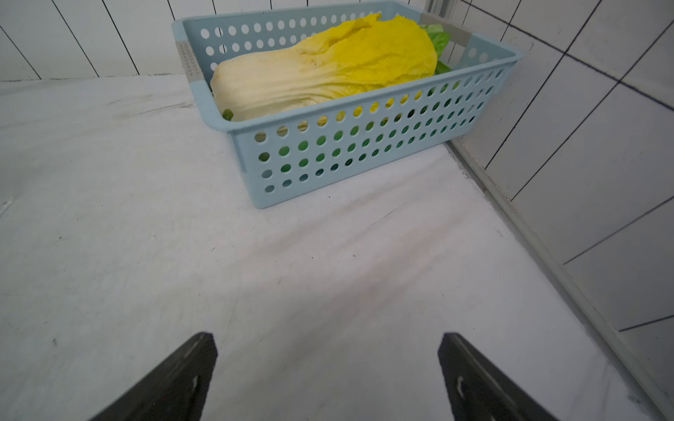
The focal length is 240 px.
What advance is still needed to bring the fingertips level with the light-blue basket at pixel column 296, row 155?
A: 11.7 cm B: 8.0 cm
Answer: A
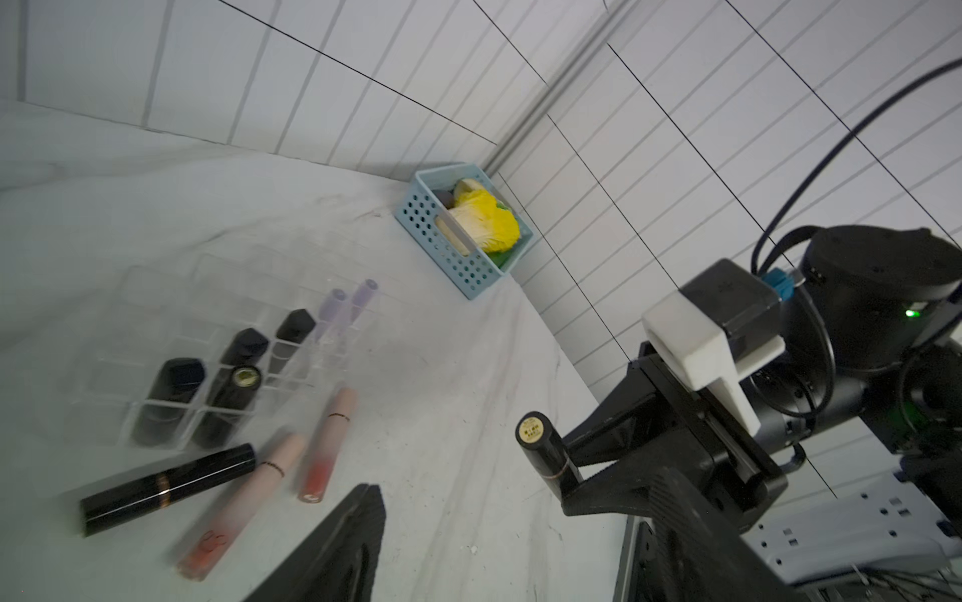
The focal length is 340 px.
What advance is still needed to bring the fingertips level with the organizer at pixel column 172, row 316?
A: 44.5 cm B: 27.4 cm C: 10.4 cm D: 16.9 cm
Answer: D
